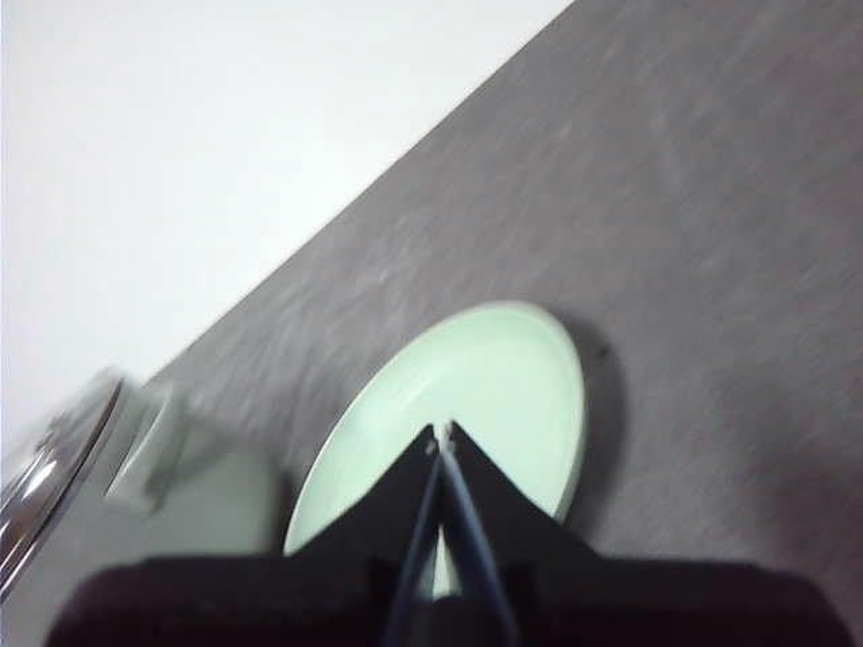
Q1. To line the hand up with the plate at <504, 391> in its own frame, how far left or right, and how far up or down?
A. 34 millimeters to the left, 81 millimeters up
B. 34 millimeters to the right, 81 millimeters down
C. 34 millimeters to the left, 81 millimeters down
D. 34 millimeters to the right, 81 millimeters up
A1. B

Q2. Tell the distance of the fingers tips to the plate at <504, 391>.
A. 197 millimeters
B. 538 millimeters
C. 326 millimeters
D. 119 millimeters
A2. A

